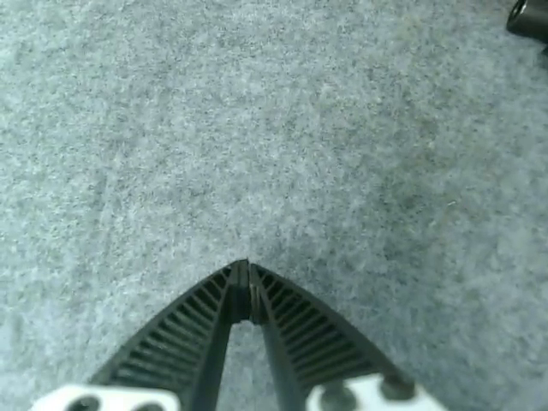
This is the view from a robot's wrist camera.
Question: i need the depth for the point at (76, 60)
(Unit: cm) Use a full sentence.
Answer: In camera coordinates, the point at (76, 60) has a depth of 19.0 centimeters.

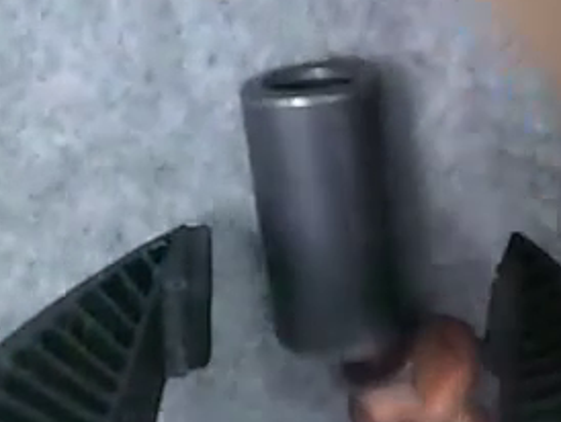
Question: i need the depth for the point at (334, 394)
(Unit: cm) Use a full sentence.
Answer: In camera coordinates, the point at (334, 394) has a depth of 14.1 centimeters.

